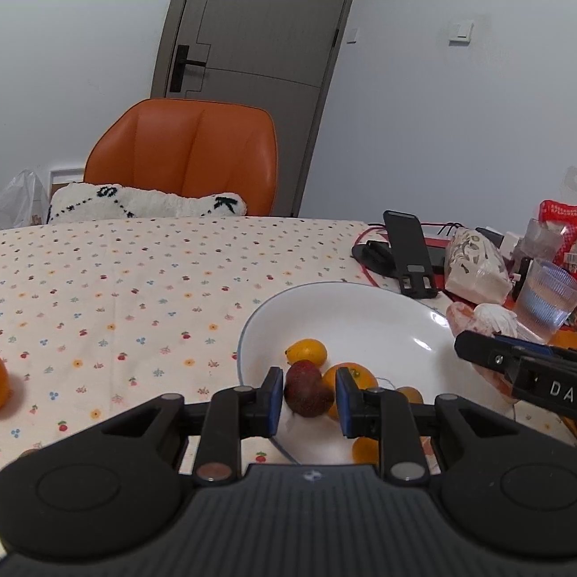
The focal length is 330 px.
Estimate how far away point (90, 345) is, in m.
0.213
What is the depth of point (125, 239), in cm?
35.6
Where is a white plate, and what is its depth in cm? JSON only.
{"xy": [359, 315], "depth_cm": 29.1}
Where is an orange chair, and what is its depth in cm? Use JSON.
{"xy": [186, 151], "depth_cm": 68.6}
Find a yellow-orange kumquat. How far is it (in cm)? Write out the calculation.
Position in the image: (306, 351)
Opposite edges: (285, 349), (327, 355)
Size in the image = √((327 - 285)² + (355 - 349)²) = 42 px
Physical size ≈ 3.0 cm
Depth = focal length · physical size / size in the image = 330 · 3.0 / 42 = 23.6 cm
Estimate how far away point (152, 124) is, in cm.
64.0
